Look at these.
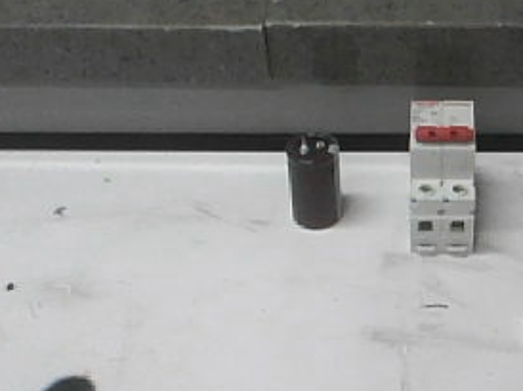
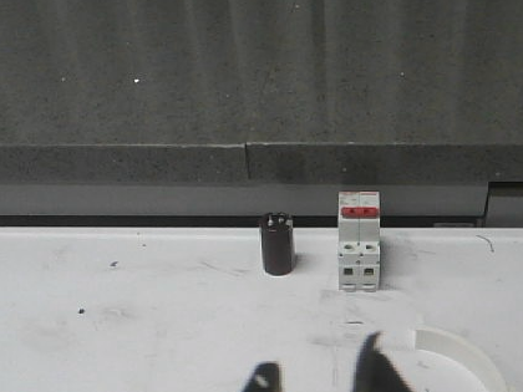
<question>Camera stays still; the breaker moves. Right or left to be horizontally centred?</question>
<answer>left</answer>
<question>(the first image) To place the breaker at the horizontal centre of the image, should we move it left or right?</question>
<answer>left</answer>
